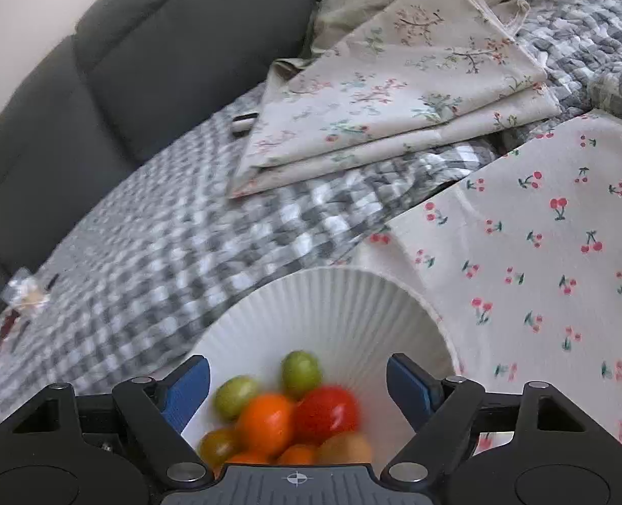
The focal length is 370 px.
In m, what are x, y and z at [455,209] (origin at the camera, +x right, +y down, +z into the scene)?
(0.102, -0.031, 0.254)

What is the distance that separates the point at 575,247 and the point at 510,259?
0.045m

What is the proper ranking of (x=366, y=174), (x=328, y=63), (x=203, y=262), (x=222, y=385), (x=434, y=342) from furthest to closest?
(x=328, y=63), (x=203, y=262), (x=366, y=174), (x=222, y=385), (x=434, y=342)

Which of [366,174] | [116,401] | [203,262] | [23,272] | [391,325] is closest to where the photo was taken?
[116,401]

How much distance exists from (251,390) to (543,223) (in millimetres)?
223

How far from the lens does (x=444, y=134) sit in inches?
10.94

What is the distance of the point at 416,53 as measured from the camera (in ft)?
1.155

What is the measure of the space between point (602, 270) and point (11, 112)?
1184 mm

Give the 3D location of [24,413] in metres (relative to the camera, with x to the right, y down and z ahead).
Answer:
(-0.065, 0.036, 0.062)

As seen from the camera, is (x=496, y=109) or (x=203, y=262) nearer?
(x=496, y=109)

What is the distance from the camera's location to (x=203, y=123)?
2.264 feet

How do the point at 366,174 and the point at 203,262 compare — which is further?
the point at 203,262

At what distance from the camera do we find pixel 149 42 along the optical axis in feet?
2.132

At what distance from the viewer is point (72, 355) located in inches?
14.89

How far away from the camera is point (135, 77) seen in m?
0.683

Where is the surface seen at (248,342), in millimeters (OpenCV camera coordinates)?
(-46, 66, 270)

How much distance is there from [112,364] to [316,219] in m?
0.266

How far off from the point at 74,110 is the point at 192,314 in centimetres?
70.9

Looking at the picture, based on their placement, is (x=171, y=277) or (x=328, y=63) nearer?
(x=171, y=277)

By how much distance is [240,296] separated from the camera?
31.7cm

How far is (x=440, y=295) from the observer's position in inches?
9.38

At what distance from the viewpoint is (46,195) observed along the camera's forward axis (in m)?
0.777

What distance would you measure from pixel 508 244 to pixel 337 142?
161mm
